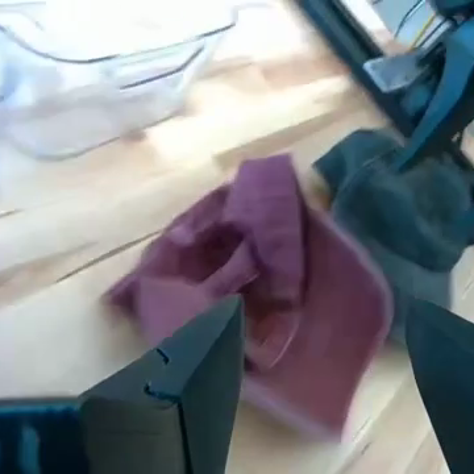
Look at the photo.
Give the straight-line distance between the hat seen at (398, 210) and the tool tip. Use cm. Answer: It measures 29.7 centimeters.
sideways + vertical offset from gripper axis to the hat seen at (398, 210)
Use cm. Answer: To line the gripper up with the hat seen at (398, 210) in its own frame, it should move 8.6 centimeters right and 5.0 centimeters down.
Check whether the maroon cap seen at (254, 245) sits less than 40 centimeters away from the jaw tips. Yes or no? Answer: Yes
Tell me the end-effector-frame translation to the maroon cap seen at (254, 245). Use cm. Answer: The gripper should go 3.8 centimeters left, 5.5 centimeters down and 19.9 centimeters forward.
